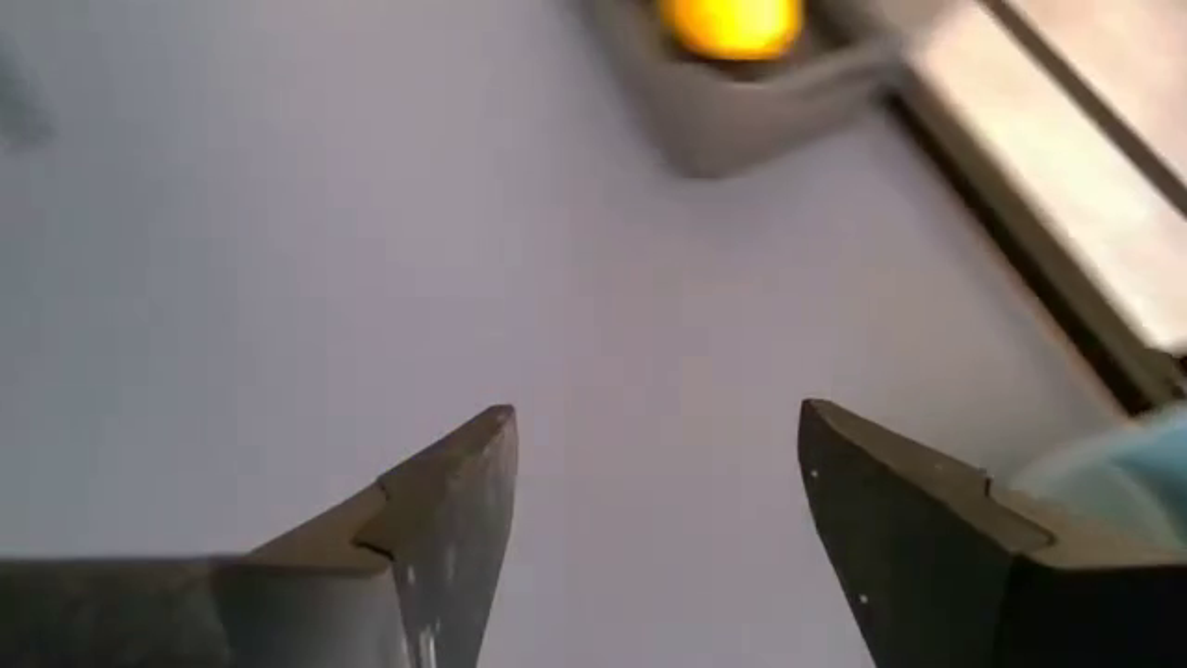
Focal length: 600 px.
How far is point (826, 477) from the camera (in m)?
0.093
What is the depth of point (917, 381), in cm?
29.7
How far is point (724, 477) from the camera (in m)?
0.277
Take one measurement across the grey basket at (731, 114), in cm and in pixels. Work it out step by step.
True size ≈ 14.4 cm
Opposite edges: (625, 89), (885, 89)
Apparent size = 885 − 625 = 260 px
